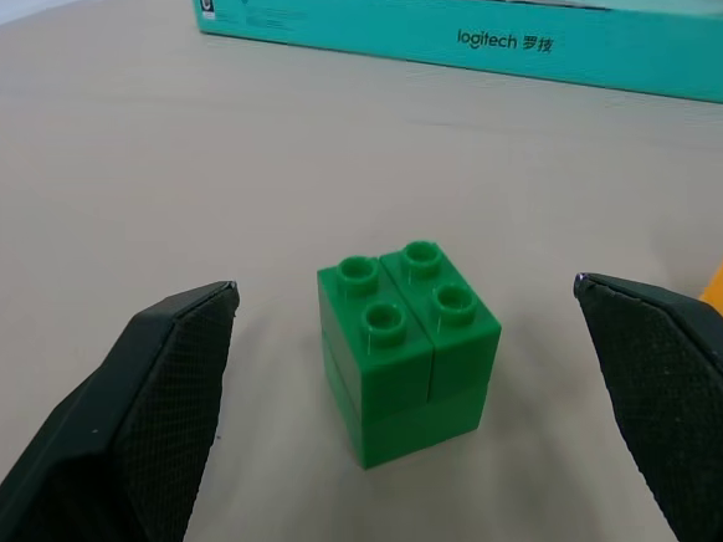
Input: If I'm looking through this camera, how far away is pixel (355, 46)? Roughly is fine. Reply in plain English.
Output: In camera coordinates, pixel (355, 46) has a depth of 33 cm.
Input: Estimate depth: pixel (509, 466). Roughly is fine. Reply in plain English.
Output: The range from the camera to pixel (509, 466) is 12 cm.
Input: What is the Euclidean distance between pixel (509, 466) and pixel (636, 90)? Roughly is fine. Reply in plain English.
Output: The distance of pixel (509, 466) from pixel (636, 90) is about 27 cm.
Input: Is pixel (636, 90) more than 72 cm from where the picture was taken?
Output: no
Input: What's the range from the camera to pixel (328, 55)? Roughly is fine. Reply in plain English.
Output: Along the camera's viewing axis, pixel (328, 55) is 34 cm out.
